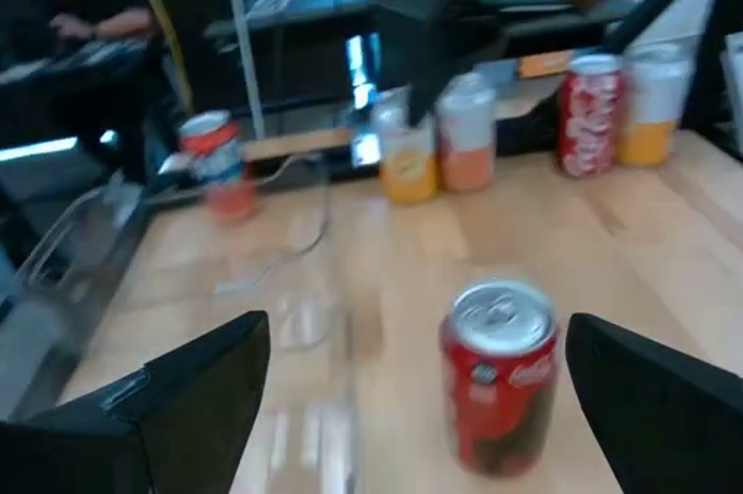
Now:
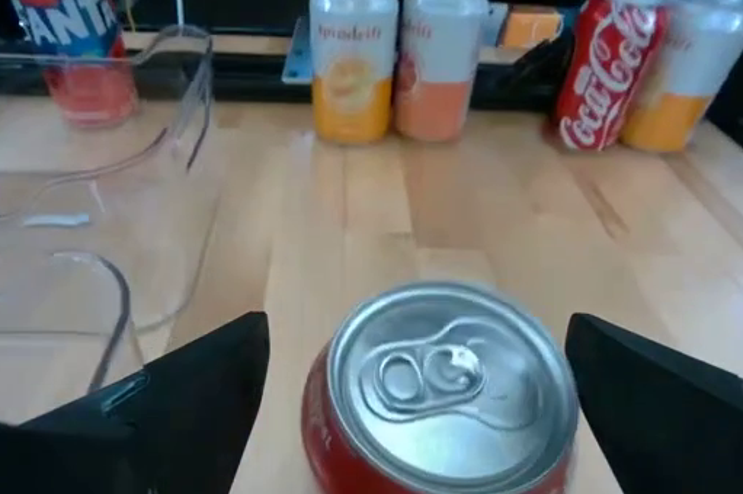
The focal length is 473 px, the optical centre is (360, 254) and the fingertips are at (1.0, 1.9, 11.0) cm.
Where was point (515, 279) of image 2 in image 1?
[545, 278]
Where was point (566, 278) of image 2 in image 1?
[582, 271]
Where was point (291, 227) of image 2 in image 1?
[387, 268]
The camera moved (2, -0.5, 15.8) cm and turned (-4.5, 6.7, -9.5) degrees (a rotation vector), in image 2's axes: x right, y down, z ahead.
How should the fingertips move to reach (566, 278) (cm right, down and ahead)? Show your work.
Same point in image 1: (582, 271)
Lens distortion: small
Without the rotation = (582, 271) rotated by (4.5, -6.7, 9.5) degrees = (515, 264)
Disparity in x = 515 - 566 = -51 px
Pixels from centre = 515 - 360 = 155 px
Depth = (focal length * move right - pixels from centre * move ahead) / disparity = (473 * 2 - 155 * 15.8) / (-51) = (946 - 2449) / (-51) = -1503 / (-51) = 29.5 cm
Right of the camera = (x - centre x) * depth / focal length = (566 - 360) * 29.5 / 473 = 12.8 cm
Down from the camera = (y - centre y) * depth / focal length = (278 - 254) * 29.5 / 473 = 1.5 cm
Offset = (right, down, depth) - fingertips = (12.8, 1.5, 29.5) - (1.0, 1.9, 11.0) = (11.8, -0.4, 18.5) cm
Is that point where the fingertips would close? no
